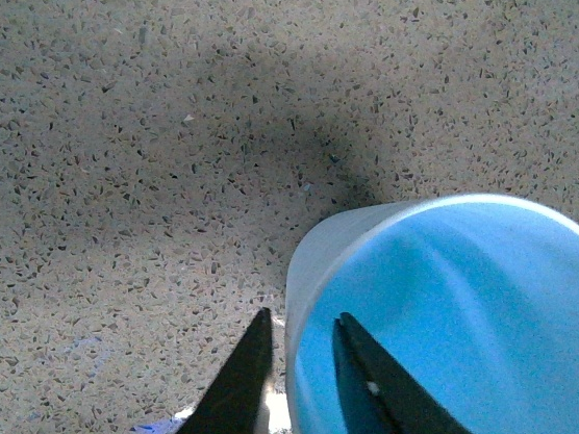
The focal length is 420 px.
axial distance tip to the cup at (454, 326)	3.0 centimeters
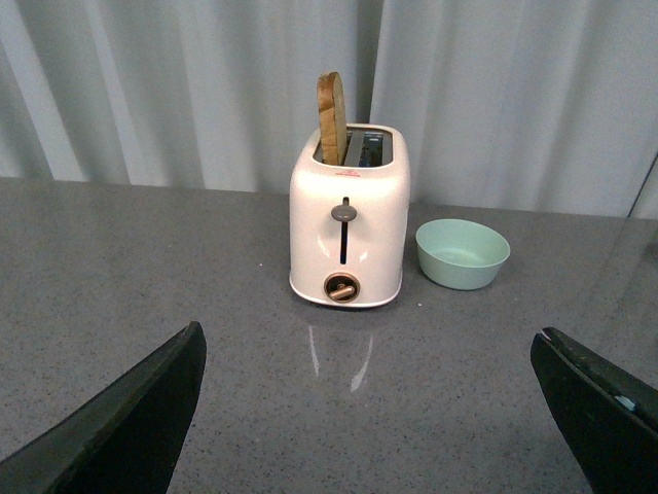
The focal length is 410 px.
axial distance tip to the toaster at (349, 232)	28.5 centimeters
